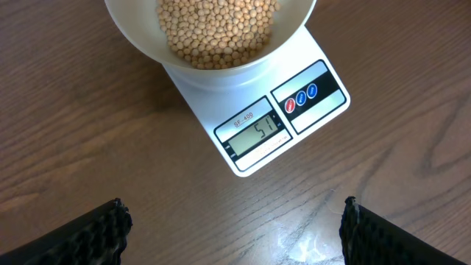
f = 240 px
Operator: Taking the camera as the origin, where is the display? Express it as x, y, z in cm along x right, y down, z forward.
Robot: (2.5, -0.3, 25.3)
